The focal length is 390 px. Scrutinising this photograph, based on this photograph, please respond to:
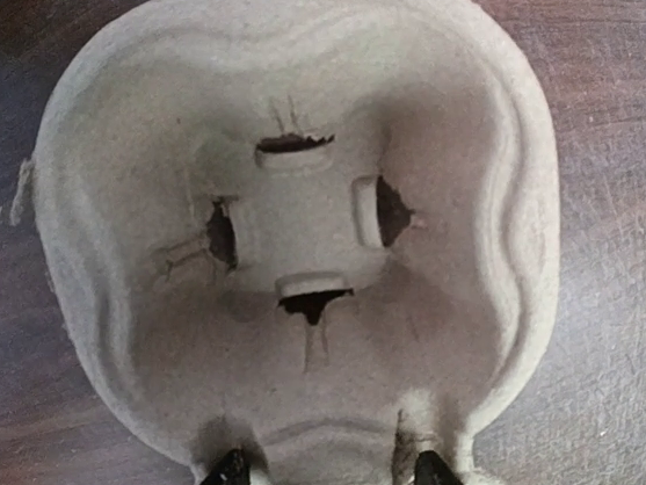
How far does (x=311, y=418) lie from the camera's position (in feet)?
0.264

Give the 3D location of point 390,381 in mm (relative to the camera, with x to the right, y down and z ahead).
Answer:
(16, 33, 87)

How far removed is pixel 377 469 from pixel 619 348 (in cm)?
11.8

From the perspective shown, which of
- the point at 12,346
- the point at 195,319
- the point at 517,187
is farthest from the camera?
the point at 12,346

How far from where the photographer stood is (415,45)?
0.215 feet

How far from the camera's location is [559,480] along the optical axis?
0.138 meters

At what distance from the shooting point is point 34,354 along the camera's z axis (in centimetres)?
11.9

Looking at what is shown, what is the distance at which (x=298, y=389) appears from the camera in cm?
8.7

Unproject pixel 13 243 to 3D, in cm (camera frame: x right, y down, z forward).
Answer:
(-11.1, -0.2, 11.0)

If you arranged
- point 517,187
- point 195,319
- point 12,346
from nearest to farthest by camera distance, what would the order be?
point 517,187
point 195,319
point 12,346

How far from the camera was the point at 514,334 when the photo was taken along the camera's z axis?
2.92 inches

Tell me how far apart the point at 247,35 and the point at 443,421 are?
0.091 meters

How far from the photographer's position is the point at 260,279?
11.4 centimetres

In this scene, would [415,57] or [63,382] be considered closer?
[415,57]

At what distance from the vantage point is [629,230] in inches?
4.46

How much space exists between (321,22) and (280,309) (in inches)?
3.10

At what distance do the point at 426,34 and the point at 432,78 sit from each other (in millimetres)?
10

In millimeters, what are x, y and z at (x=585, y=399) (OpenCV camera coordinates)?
(109, 64, 128)

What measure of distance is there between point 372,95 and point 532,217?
43 millimetres

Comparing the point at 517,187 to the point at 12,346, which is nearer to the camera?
the point at 517,187

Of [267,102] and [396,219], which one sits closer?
[267,102]

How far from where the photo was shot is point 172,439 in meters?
0.076

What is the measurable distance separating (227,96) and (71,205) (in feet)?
0.127
